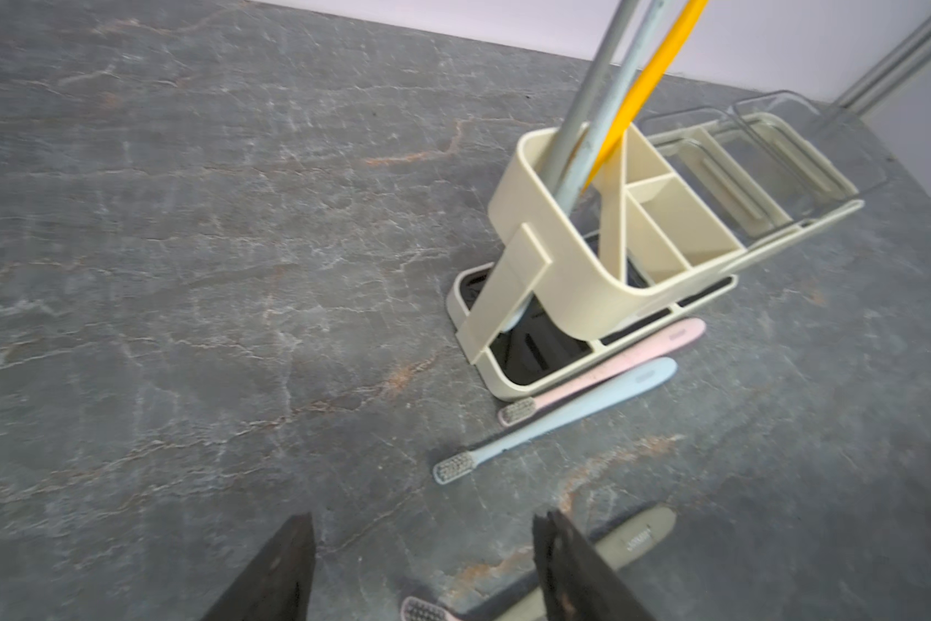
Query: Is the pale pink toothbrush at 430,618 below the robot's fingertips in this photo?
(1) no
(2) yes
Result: (2) yes
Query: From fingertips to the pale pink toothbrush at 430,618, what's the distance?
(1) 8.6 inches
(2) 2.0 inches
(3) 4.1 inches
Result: (3) 4.1 inches
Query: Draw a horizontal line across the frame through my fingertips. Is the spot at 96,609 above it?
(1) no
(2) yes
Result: (1) no
